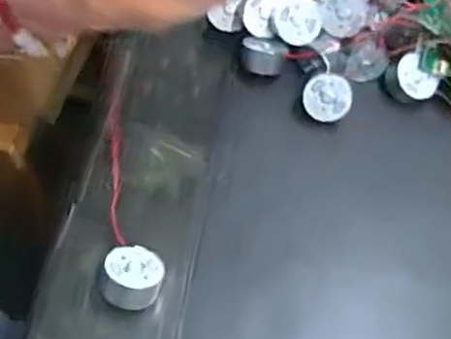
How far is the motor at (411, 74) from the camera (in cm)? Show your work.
Opposite edges: (395, 60), (429, 99)
Physical span: about 2.7 cm
Apparent span = sqrt((429 - 395)^2 + (99 - 60)^2) = 52 px
Focal length: about 620 px
Depth = focal length * physical span / apparent span = 620 * 2.7 / 52 = 32.2 cm
